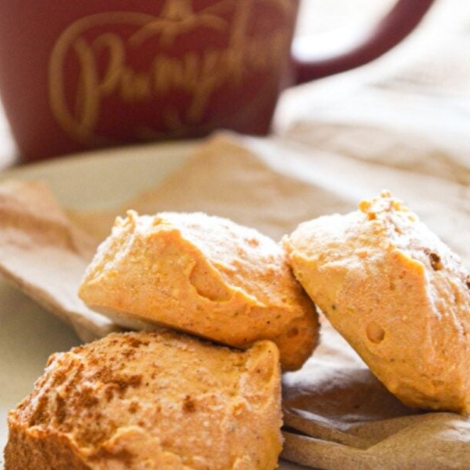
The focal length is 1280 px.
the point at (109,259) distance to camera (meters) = 0.235
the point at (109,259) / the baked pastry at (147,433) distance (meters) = 0.041
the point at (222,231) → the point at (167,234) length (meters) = 0.014
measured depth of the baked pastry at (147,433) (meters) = 0.206
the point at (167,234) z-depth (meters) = 0.227
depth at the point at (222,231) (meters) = 0.237
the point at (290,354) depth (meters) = 0.234
